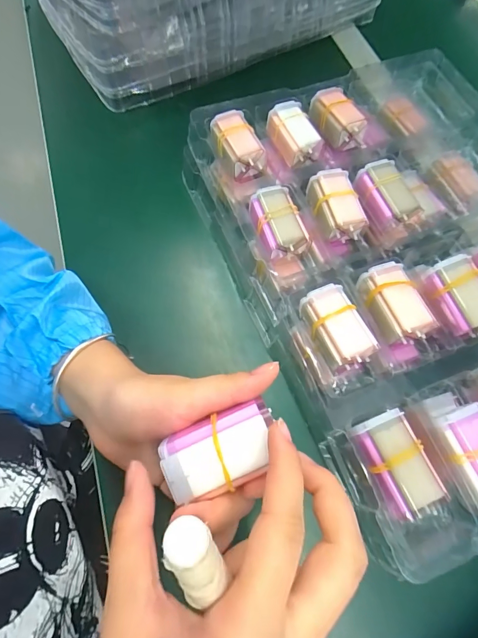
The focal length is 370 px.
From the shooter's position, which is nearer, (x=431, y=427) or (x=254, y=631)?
(x=254, y=631)

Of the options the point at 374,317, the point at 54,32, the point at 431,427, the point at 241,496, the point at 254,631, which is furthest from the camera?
the point at 54,32

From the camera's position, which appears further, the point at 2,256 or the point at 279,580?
the point at 2,256

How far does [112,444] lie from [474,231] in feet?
1.22

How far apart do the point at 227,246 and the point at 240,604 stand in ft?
0.88

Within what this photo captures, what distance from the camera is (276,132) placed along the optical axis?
0.36 metres

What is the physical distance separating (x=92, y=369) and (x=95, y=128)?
48.5 centimetres

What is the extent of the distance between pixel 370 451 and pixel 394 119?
357mm

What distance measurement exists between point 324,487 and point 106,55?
1.404ft

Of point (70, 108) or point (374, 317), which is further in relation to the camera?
point (70, 108)

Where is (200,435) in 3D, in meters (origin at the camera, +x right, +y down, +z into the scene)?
(-0.020, 0.058, 0.189)

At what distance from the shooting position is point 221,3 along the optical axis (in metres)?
0.38

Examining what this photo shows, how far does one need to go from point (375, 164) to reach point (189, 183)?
0.618 ft

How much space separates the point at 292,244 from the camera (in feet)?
0.98

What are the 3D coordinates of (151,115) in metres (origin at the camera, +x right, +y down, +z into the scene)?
(-0.117, -0.272, 0.473)

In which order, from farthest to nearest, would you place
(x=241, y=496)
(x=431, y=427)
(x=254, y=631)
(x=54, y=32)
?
(x=54, y=32) > (x=431, y=427) > (x=241, y=496) > (x=254, y=631)

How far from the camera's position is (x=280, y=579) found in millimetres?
143

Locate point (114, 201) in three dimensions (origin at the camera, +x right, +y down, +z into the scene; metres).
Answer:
(-0.241, -0.229, 0.701)

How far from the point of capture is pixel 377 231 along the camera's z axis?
329 millimetres

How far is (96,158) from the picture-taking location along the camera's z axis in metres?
0.62

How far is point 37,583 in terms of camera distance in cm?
19.8

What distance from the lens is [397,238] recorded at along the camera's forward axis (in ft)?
1.07

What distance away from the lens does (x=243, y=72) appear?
466mm
